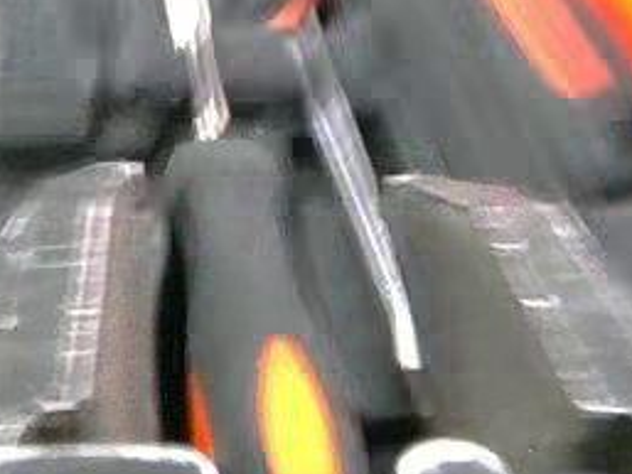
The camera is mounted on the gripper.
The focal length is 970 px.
closer to viewer the spot at column 411, row 192 vs the spot at column 517, row 345	spot at column 517, row 345
range the spot at column 576, row 25 to the spot at column 8, row 180 (cm)	12.2
the spot at column 517, row 345 to the spot at column 493, row 92 straight line (cm)	12.4
the spot at column 611, row 411 compared to the spot at column 576, row 25, nearer	spot at column 611, row 411
camera range to the spot at column 493, row 92 (cm)	18.7
